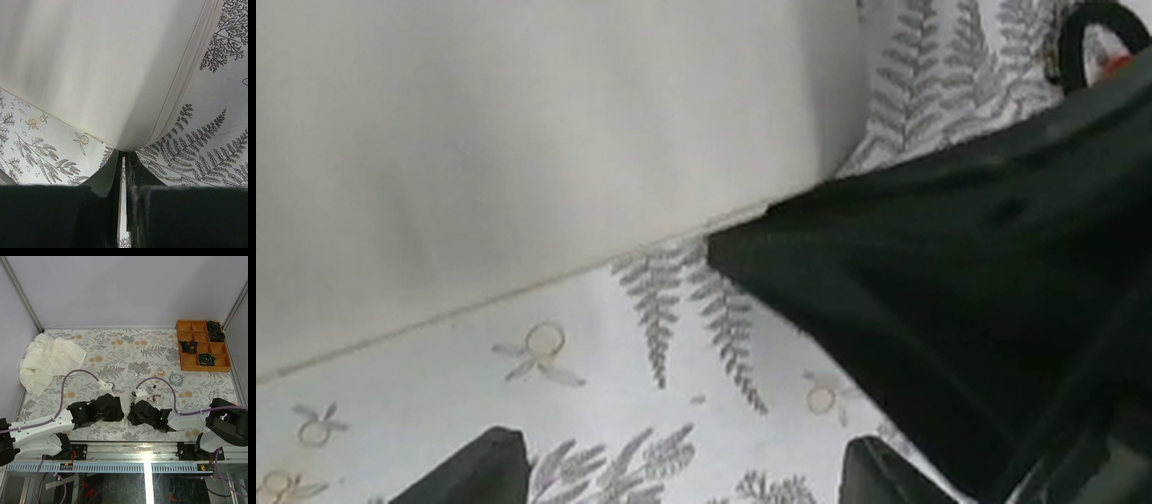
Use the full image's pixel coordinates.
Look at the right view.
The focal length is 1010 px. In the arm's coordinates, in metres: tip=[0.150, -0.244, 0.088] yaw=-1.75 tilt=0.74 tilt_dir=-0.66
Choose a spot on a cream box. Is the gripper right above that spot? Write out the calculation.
Cream box: pixel (327, 32)
Going straight down, the gripper lands at: (531, 333)
Error right in the picture ~ -0.041 m
Error up in the picture ~ 0.061 m
Picture right, in the arm's axes = (cos(yaw), sin(yaw)) = (cos(-1.75), sin(-1.75)) = (-0.178, -0.984)
Picture up, in the arm's axes = (-sin(yaw), cos(yaw)) = (0.984, -0.178)
Move = error right * picture right + error up * picture up = -0.041 * (-0.178, -0.984) + 0.061 * (0.984, -0.178) = (0.067, 0.029) m
New position = tip + move = (0.150, -0.244) + (0.067, 0.029) = (0.217, -0.215) m
Distance to move = sqrt(0.067**2 + 0.029**2) = 0.073 m
Lined up (within 0.02 m)? 0.073 >= 0.02, so no
